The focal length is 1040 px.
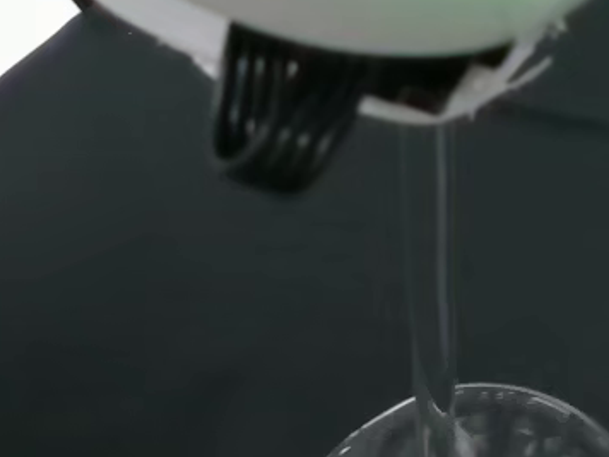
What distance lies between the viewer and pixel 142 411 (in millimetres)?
383

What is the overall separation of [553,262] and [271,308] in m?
0.111

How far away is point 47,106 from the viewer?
1.759 ft

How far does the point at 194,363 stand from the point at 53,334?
6.4 cm

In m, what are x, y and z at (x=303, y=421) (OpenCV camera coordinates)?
(0.000, 0.069, 0.370)

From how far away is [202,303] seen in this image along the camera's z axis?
420mm

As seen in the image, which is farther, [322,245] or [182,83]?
[182,83]

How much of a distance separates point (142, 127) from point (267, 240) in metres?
0.110

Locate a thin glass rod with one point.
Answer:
[433, 380]

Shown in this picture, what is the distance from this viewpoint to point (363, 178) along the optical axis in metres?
0.462

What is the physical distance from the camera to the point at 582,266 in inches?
16.00

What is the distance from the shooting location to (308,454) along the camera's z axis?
359 mm

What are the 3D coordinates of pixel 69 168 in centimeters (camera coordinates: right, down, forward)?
(-11.2, -2.9, 49.6)

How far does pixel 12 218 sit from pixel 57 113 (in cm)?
7.6

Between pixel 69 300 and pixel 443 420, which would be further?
pixel 69 300

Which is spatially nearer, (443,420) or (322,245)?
(443,420)

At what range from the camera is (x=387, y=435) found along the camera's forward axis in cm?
25.1

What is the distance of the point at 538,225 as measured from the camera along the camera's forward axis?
0.426 m
